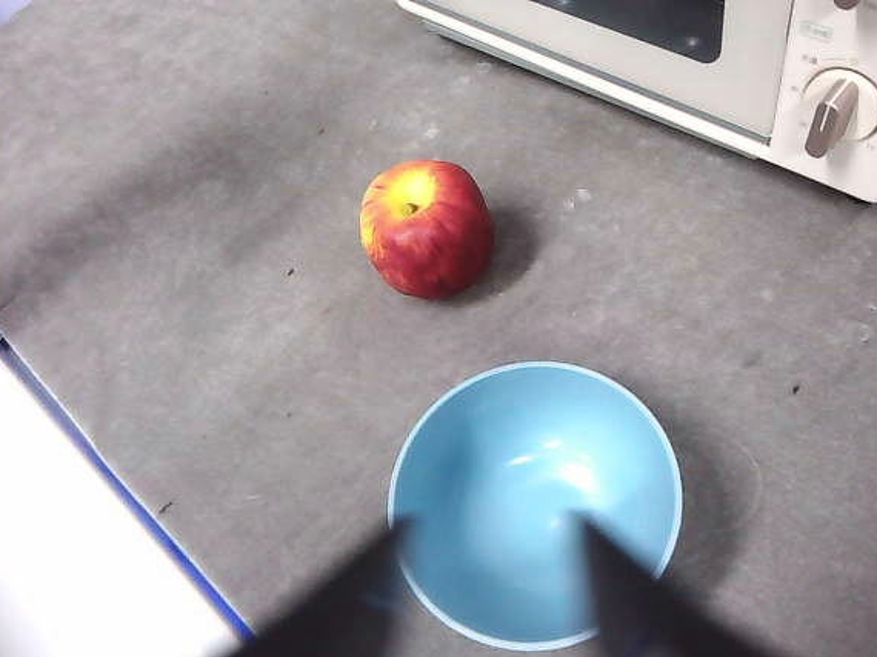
### is the bowl seen at (x=536, y=445) sitting to the left of the fingers?
1. No
2. Yes
1. No

### Regarding the picture, is the apple down or up from the bowl seen at (x=536, y=445)?
1. down
2. up
2. up

### Would the fingertips go beyond being level with the bowl seen at (x=536, y=445) if the gripper moved 19 in the way it points?
1. Yes
2. No
1. Yes

### Assess: does a 20 in forward motion of the gripper leave the fingertips short of the apple?
1. No
2. Yes
1. No

### From the camera's view, is my hand to the right of the apple?
1. No
2. Yes
2. Yes

